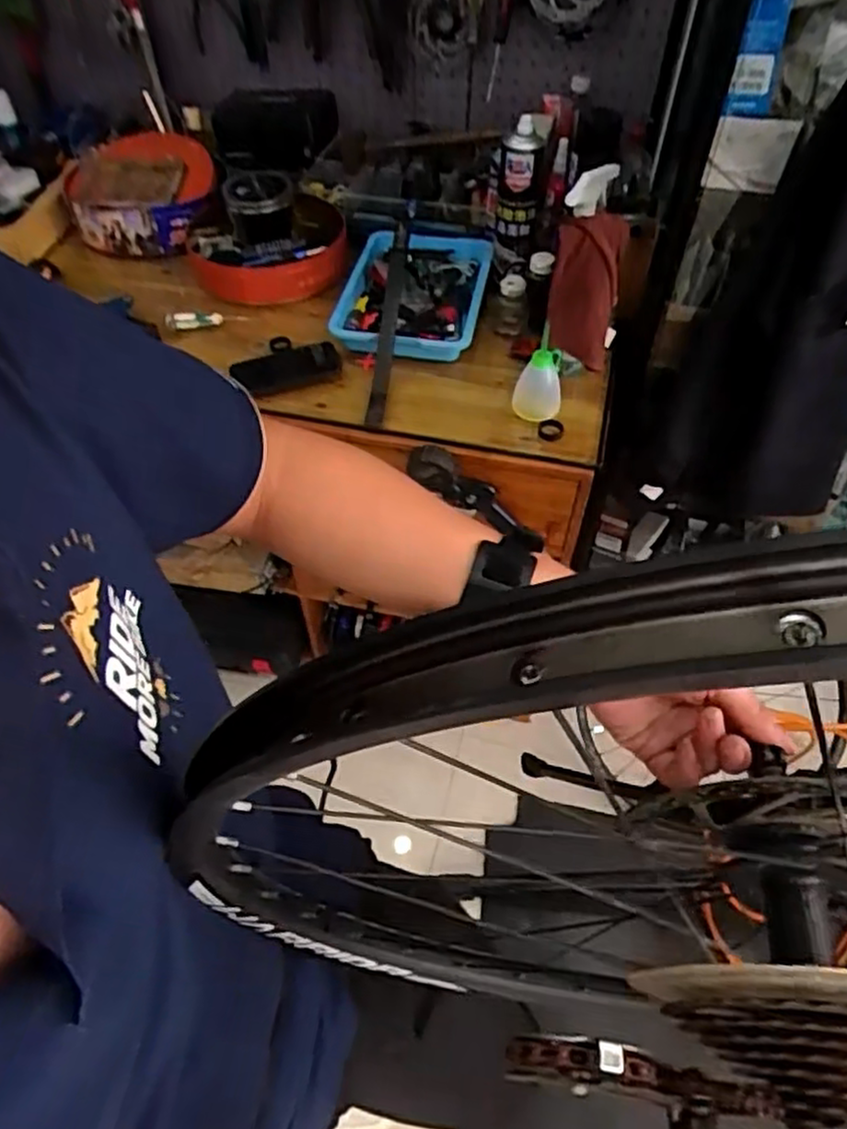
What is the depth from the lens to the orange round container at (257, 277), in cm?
123.5
